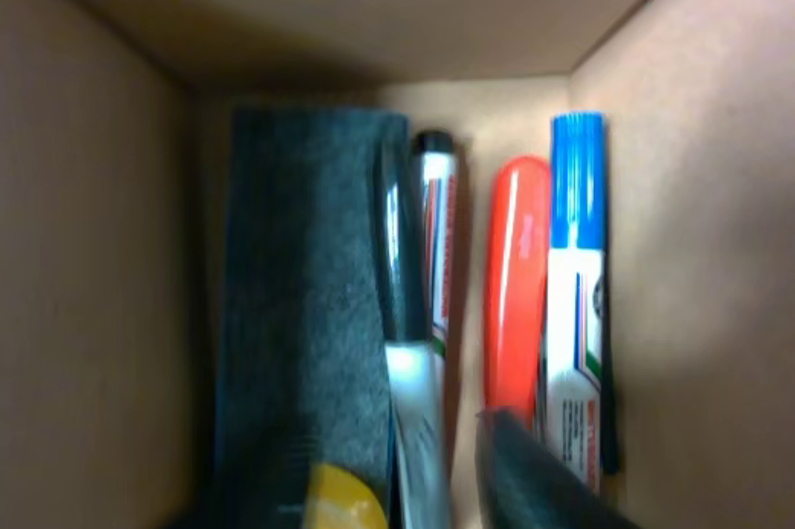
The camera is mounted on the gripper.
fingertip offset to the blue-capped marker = 5.1 centimetres right, 0.6 centimetres up and 5.3 centimetres forward
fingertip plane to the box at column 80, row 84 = 3.7 centimetres
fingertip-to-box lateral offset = 6.6 centimetres left
